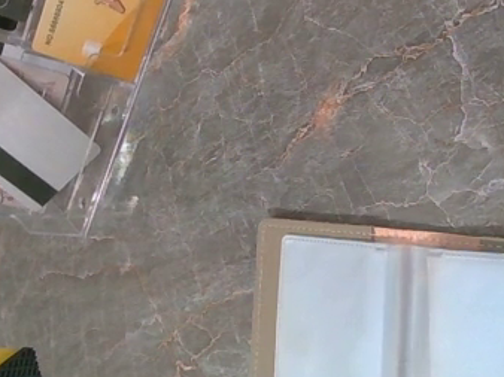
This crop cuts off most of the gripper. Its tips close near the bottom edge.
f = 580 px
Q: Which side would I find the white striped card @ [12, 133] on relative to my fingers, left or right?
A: left
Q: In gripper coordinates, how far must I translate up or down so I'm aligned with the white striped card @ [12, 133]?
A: Down: 5.7 centimeters.
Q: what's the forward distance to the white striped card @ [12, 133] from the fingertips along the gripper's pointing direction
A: Roughly 22.7 centimeters.
